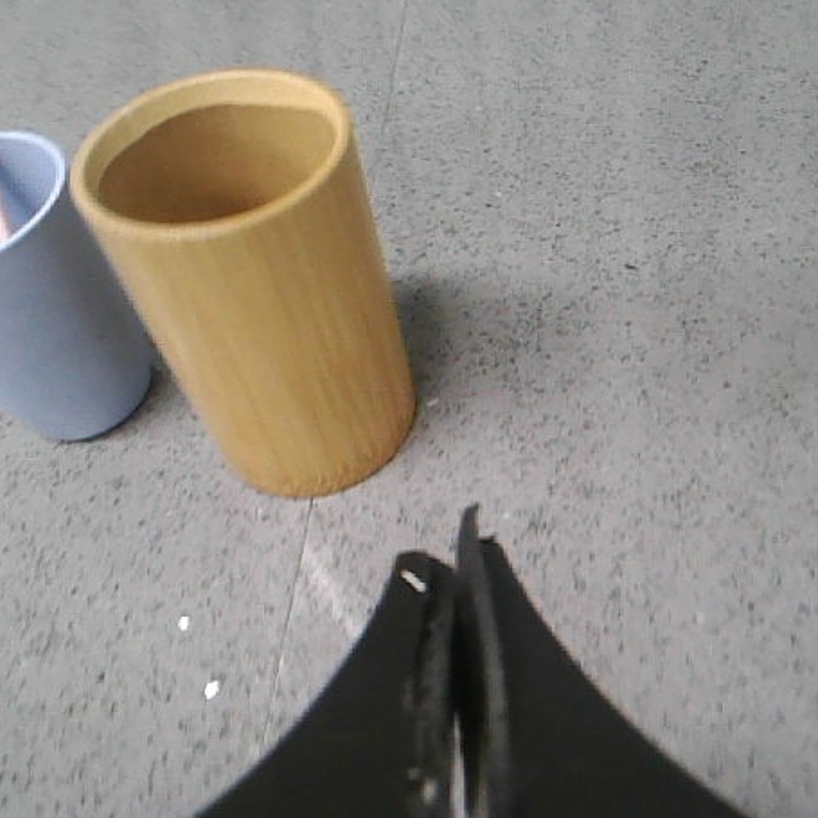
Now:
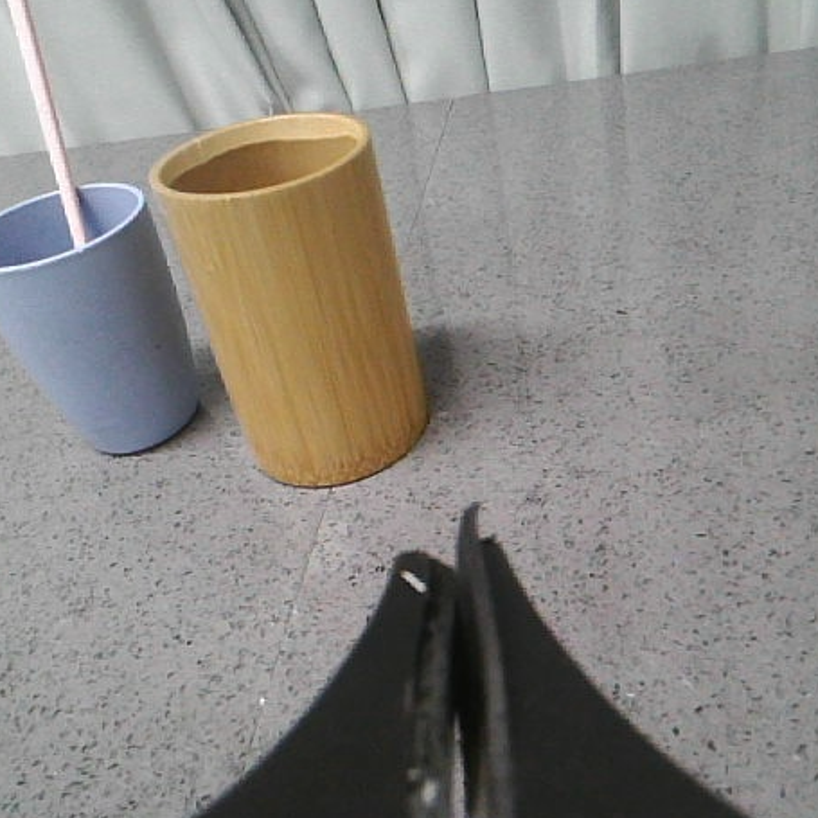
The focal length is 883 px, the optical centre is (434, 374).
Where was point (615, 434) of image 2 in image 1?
[626, 439]
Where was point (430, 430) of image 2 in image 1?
[419, 424]
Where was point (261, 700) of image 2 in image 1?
hidden
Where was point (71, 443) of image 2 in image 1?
[11, 419]
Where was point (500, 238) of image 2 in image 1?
[489, 146]
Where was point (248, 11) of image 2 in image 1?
out of view
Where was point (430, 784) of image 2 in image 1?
on the gripper
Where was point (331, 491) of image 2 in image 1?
[313, 503]
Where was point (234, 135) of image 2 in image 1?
[172, 99]
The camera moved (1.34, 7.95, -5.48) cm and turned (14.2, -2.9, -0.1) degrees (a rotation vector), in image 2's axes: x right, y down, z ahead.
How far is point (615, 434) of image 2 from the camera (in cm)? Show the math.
Match in image 1: (626, 439)
Lens distortion: small
With the camera's turn undone = (626, 439) rotated by (-14.2, 2.9, 0.1) degrees = (684, 671)
Shift in y = 671 - 434 = 237 px
Pixels from centre = 671 - 374 = 297 px
Depth = (focal length * move down - pixels from centre * move ahead) / shift = (883 * 7.95 - 297 * (-5.48)) / 237 = (7019.85 - (-1627.56)) / 237 = 8647.41 / 237 = 36.5 cm
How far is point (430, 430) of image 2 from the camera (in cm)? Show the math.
Match in image 1: (419, 424)
Lens distortion: small
With the camera's turn undone = (419, 424) rotated by (-14.2, 2.9, 0.1) degrees = (464, 652)
Shift in y = 652 - 430 = 222 px
Pixels from centre = 652 - 374 = 278 px
Depth = (focal length * move down - pixels from centre * move ahead) / shift = (883 * 7.95 - 278 * (-5.48)) / 222 = (7019.85 - (-1523.44)) / 222 = 8543.29 / 222 = 38.5 cm
